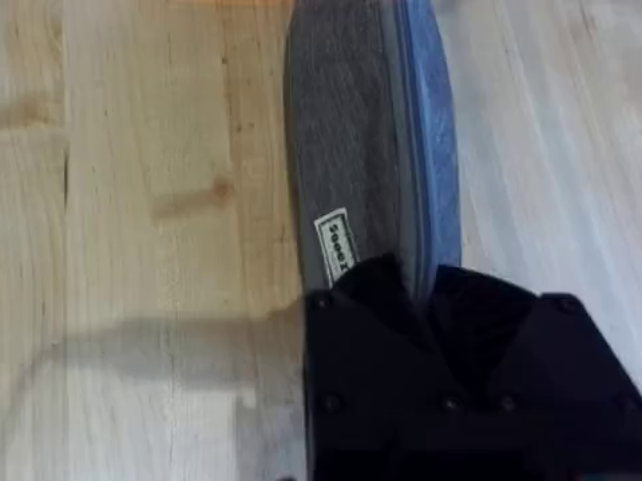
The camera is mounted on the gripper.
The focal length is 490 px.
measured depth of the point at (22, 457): 223 millimeters.
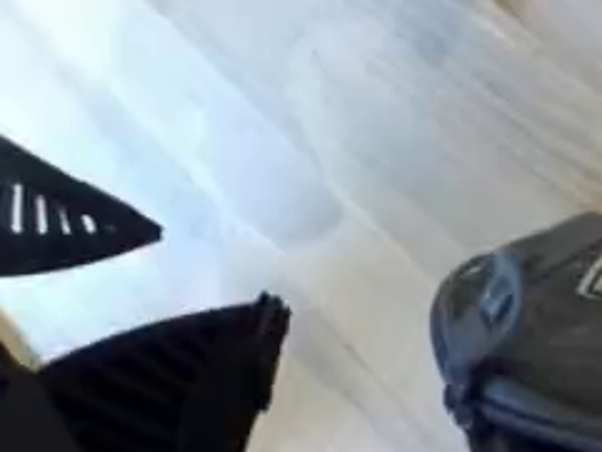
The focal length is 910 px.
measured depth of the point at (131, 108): 424 millimeters.
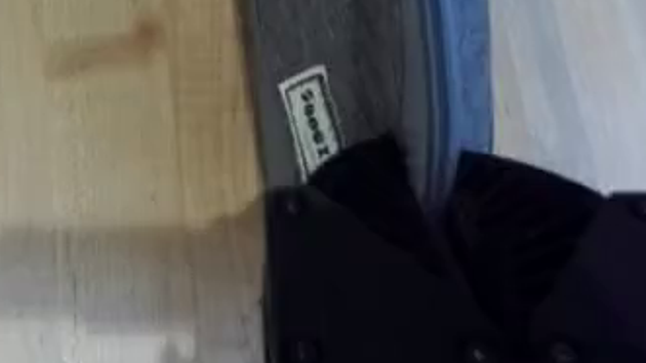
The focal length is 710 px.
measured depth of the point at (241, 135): 267 millimeters.
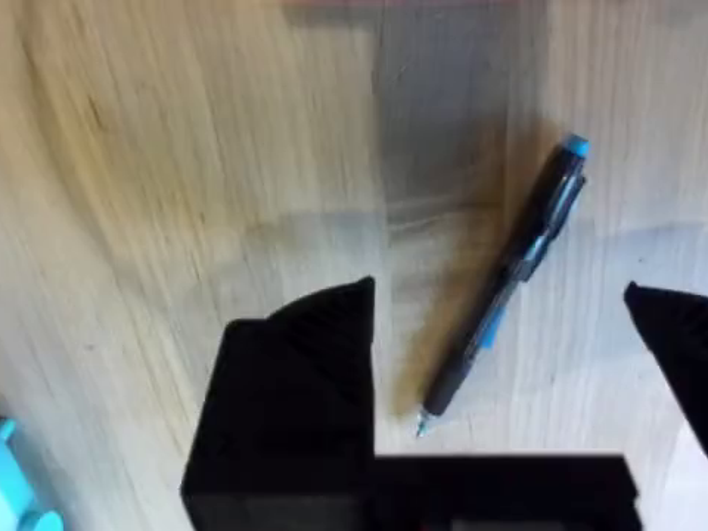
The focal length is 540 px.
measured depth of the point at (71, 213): 215 millimeters.
